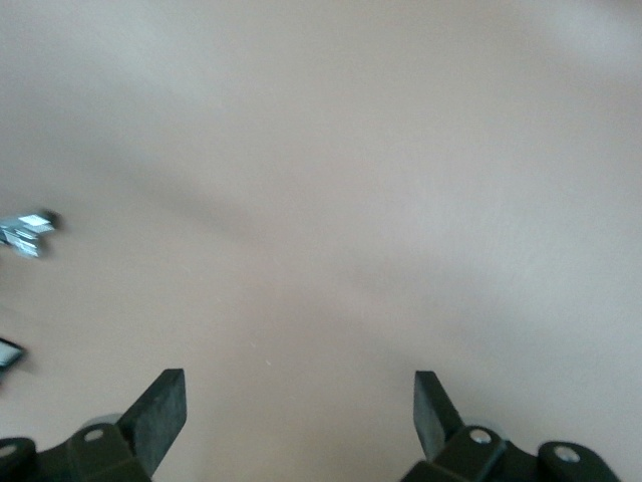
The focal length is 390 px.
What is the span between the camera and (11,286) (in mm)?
374

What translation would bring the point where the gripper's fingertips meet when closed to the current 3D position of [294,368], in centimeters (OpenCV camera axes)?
(-2.1, 6.7, 24.6)

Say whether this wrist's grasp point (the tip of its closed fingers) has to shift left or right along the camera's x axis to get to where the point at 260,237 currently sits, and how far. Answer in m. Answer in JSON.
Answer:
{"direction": "left", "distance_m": 0.052}

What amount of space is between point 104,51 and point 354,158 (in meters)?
0.24

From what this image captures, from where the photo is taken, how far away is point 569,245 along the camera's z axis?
0.40 meters

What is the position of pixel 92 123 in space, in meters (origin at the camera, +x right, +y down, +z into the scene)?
(-0.209, -0.110, 0.348)

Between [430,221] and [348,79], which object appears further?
[430,221]

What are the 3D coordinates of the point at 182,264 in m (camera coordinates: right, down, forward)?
(-0.139, 0.019, 0.380)

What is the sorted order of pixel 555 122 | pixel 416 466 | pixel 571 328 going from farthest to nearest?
pixel 571 328, pixel 555 122, pixel 416 466

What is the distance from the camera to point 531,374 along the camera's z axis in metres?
0.43

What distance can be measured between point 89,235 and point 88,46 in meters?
0.17

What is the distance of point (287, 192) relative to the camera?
37.1cm

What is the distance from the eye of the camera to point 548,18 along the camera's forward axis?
0.35 metres

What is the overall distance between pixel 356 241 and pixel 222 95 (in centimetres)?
18.4

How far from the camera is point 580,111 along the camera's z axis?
14.58 inches

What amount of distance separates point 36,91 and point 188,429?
0.36 m

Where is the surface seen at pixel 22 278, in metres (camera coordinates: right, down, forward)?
(-0.292, 0.032, 0.373)

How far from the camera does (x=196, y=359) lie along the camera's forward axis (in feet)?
1.32

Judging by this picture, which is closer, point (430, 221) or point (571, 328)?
point (430, 221)

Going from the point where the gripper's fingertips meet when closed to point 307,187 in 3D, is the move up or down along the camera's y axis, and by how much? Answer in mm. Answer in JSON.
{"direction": "up", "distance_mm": 117}

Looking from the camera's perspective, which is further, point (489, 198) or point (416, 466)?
point (489, 198)

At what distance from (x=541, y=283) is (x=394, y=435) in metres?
0.23

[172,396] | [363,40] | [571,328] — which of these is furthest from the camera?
[571,328]

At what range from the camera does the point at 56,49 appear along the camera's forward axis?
1.098 ft

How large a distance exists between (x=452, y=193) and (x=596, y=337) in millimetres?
235

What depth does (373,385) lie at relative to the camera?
0.42 m

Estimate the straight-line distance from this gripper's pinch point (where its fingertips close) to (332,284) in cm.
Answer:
23.0
